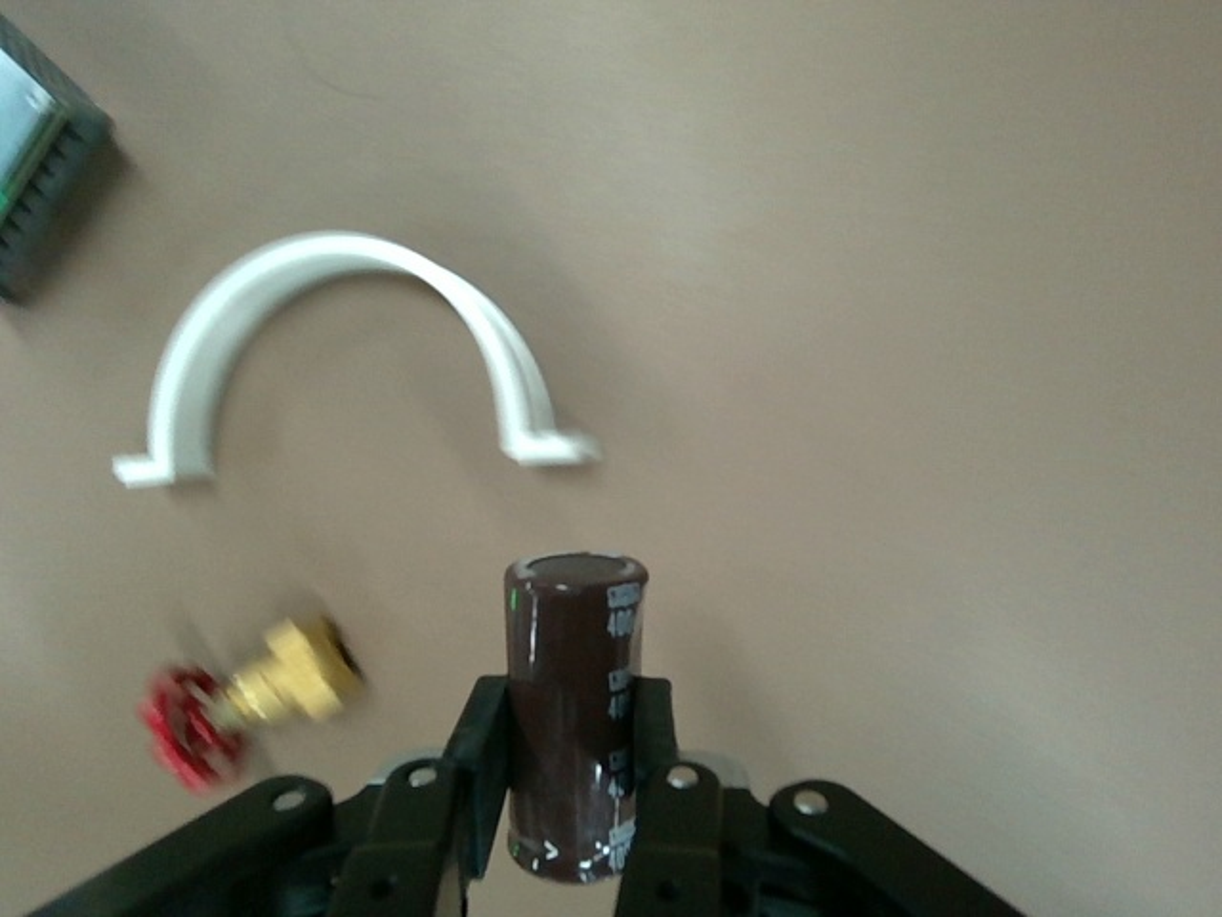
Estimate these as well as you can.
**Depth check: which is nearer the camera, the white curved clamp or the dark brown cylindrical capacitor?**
The dark brown cylindrical capacitor is the nearer one.

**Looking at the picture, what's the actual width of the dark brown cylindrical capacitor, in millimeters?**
About 24 mm.

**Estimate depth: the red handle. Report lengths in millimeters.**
It's about 292 mm away.

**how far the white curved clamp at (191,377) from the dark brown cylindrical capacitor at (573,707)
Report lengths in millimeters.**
My estimate is 248 mm.

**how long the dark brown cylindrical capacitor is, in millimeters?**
Probably 65 mm.

